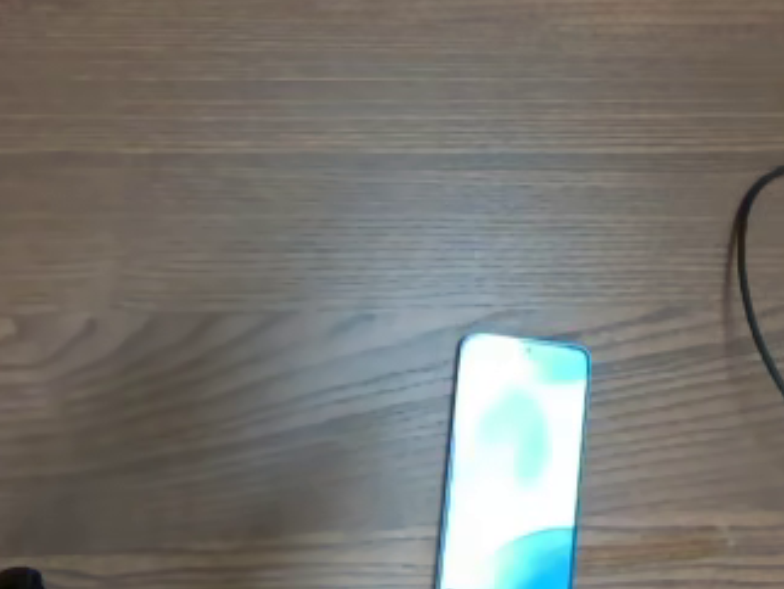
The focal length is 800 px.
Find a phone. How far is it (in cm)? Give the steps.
Pixel: (519, 402)
Edges: (445, 477), (579, 488)
Apparent size = sqrt((579 - 445)^2 + (488 - 477)^2) = 134 px
Real size: about 7.6 cm
Depth = focal length * real size / apparent size = 800 * 7.6 / 134 = 45.4 cm
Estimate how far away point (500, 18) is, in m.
0.477
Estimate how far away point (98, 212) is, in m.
0.426
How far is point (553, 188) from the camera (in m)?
0.471
